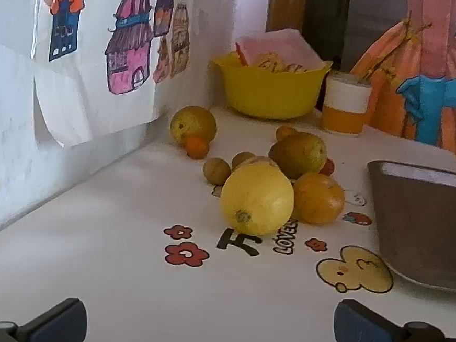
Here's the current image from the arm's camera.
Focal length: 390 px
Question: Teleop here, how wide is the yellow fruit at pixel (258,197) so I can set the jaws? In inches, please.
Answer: The yellow fruit at pixel (258,197): about 2.2 inches.

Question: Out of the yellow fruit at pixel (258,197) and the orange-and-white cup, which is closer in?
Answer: The yellow fruit.

